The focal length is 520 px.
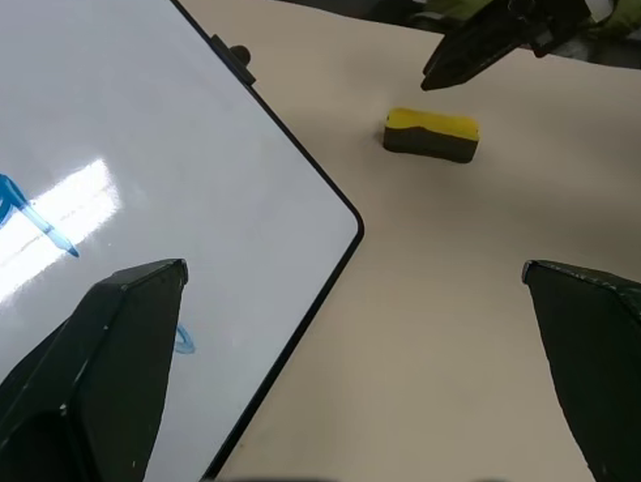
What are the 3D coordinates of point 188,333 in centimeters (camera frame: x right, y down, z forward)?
(-4.8, 3.4, 18.6)

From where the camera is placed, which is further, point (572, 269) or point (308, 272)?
point (308, 272)

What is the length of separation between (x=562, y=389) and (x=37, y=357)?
8.3 cm

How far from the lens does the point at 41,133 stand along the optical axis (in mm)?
179

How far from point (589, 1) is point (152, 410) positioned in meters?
0.291

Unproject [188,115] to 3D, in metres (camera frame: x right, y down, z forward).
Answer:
(-0.059, -0.056, 0.228)

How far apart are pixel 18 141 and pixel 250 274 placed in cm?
9.8

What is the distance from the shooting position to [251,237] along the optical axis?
224 millimetres

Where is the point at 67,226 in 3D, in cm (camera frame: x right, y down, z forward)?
(-8.6, -0.5, 17.2)

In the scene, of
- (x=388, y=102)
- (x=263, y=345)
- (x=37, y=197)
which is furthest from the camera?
(x=388, y=102)

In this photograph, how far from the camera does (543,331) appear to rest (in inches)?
3.82

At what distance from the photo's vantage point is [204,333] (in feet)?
0.625

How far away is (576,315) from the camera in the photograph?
0.278 ft

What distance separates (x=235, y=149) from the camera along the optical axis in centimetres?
24.0

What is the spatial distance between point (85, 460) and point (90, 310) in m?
0.020

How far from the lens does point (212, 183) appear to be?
0.221 metres

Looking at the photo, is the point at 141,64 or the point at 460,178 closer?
the point at 141,64

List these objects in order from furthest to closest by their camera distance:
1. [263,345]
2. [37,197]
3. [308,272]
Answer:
1. [308,272]
2. [263,345]
3. [37,197]

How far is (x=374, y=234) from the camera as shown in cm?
28.9

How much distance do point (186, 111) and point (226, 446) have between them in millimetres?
142

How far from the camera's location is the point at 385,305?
251 millimetres

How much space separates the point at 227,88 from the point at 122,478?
0.214 meters
